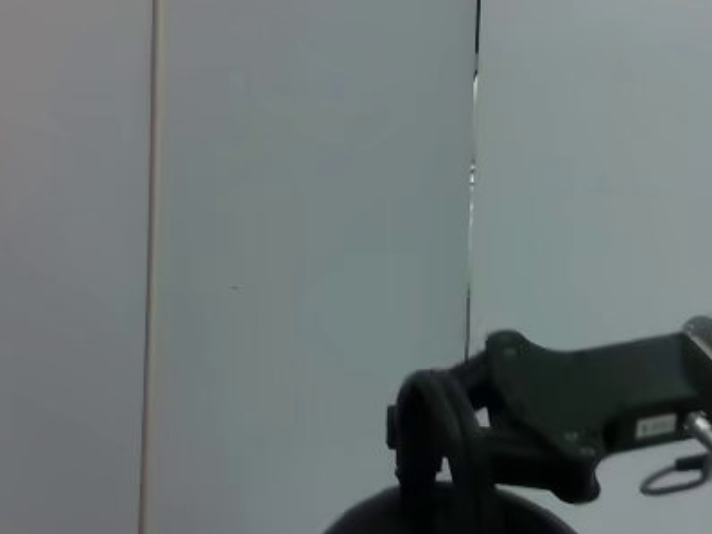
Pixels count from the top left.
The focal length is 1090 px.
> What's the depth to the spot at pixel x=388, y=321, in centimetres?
85.6 cm
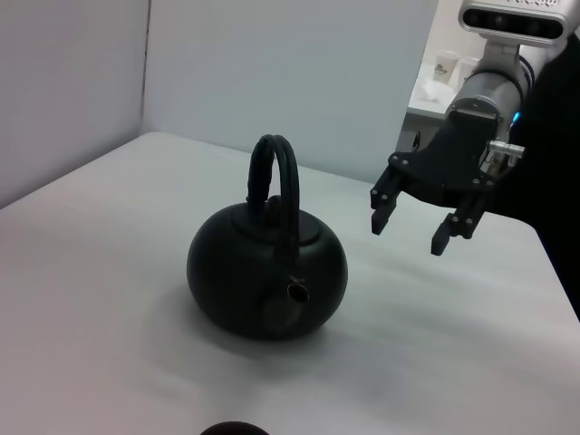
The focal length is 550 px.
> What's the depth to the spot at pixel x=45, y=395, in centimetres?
36.1 cm
